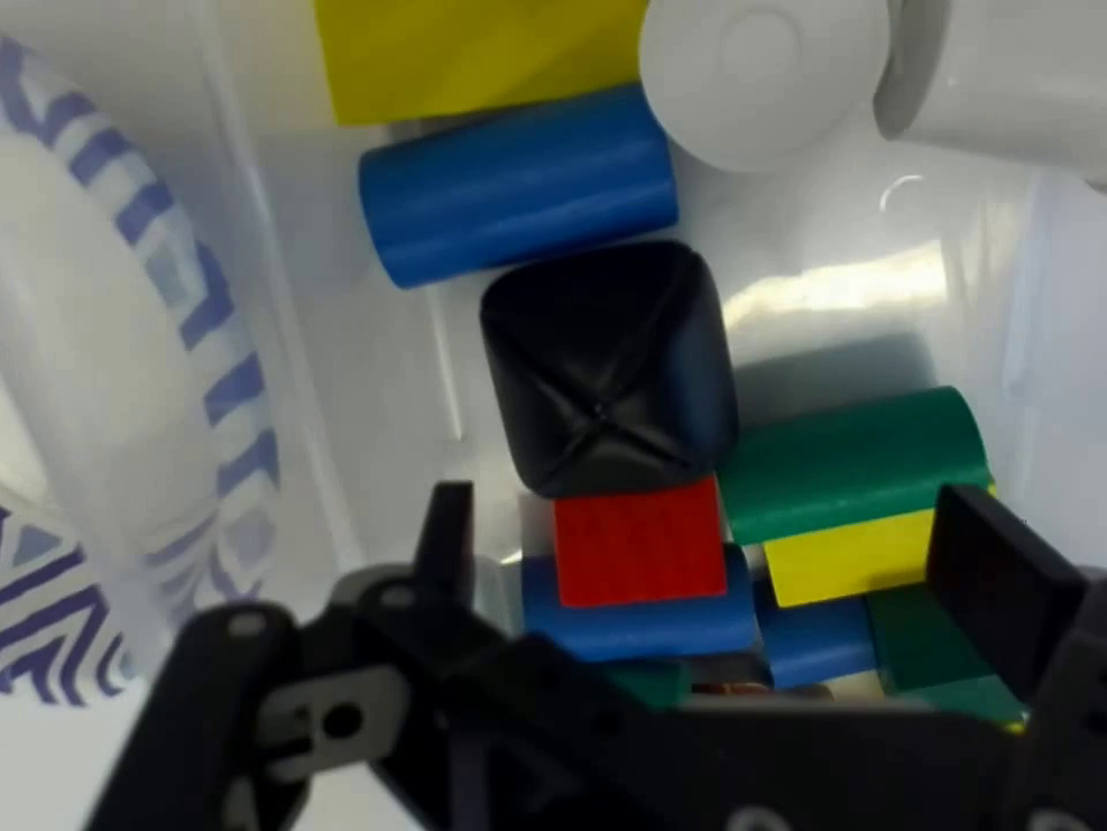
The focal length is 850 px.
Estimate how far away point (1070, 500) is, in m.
0.23
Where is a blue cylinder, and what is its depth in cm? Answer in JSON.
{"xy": [520, 185], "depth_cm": 16.3}
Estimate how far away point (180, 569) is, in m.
0.18
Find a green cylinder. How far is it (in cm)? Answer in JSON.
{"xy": [858, 461], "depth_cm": 20.4}
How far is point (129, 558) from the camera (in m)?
0.19
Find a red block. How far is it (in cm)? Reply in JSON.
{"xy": [638, 543], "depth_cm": 20.7}
